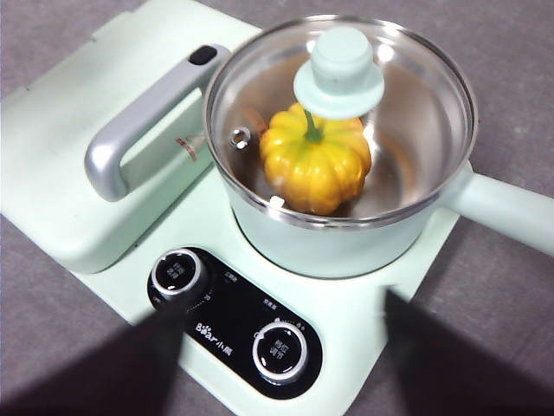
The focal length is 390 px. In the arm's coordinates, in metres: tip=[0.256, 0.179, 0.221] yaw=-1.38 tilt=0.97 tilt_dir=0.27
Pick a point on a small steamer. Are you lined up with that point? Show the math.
Small steamer: at (346, 238)
Spot straight below the gripper: (308, 382)
Offset right in the image ≈ 0.026 m
Offset up in the image ≈ 0.059 m
Image right, in the arm's axes = (cos(yaw), sin(yaw)) = (cos(-1.38), sin(-1.38)) = (0.190, -0.982)
Image up, in the arm's axes = (-sin(yaw), cos(yaw)) = (0.982, 0.190)
Move = offset right * image right + offset up * image up = 0.026 * (0.190, -0.982) + 0.059 * (0.982, 0.190) = (0.063, -0.014) m
Target = tip + move = (0.256, 0.179) + (0.063, -0.014) = (0.319, 0.165) m
Distance to move = sqrt(0.063^2 + (-0.014)^2) = 0.065 m
Lined up (within 0.02 m)? 0.065 >= 0.02, so no
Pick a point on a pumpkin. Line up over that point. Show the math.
Pumpkin: at (316, 159)
Spot straight below the gripper: (308, 382)
Offset right in the image ≈ 0.011 m
Offset up in the image ≈ 0.130 m
Image right, in the arm's axes = (cos(yaw), sin(yaw)) = (cos(-1.38), sin(-1.38)) = (0.190, -0.982)
Image up, in the arm's axes = (-sin(yaw), cos(yaw)) = (0.982, 0.190)
Move = offset right * image right + offset up * image up = 0.011 * (0.190, -0.982) + 0.130 * (0.982, 0.190) = (0.130, 0.014) m
Target = tip + move = (0.256, 0.179) + (0.130, 0.014) = (0.386, 0.193) m
Distance to move = sqrt(0.130^2 + 0.014^2) = 0.131 m
Lined up to begin with (within 0.02 m)? 0.131 >= 0.02, so no
